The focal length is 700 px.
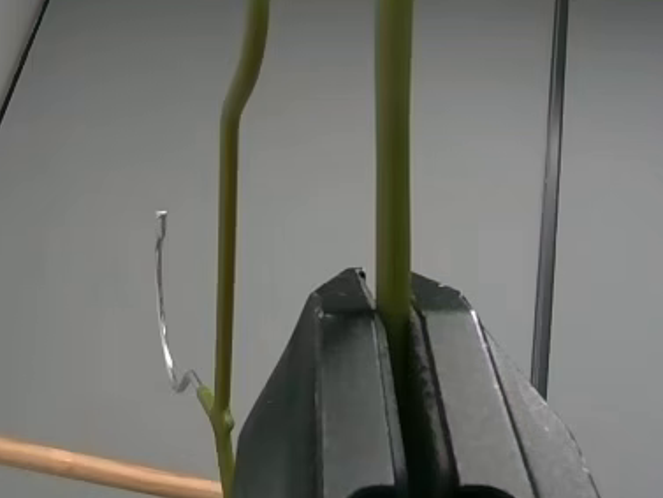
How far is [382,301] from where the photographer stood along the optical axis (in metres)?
0.081

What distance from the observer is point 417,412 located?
0.072 metres

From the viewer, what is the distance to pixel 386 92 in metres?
0.077

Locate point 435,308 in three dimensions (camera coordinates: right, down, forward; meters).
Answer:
(0.012, 0.007, 0.081)

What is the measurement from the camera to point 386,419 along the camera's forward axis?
0.066 meters

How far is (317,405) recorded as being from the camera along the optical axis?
0.220 ft

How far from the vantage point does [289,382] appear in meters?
0.073

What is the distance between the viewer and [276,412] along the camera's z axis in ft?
0.232

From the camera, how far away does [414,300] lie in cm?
8.2

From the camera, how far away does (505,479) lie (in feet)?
0.208
